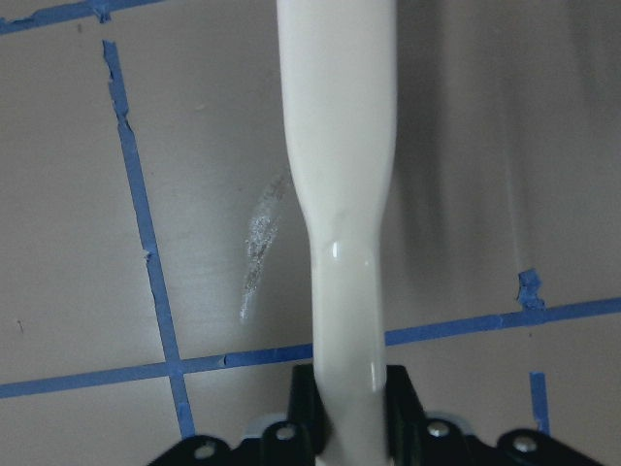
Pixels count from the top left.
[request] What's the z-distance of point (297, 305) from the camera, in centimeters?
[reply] around 30.0 centimeters
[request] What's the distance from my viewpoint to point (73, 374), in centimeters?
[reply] around 31.3 centimeters
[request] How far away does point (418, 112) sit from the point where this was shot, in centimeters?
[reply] around 27.9 centimeters
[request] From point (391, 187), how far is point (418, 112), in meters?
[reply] around 0.050 meters
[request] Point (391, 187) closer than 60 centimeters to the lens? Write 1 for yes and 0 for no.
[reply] 1
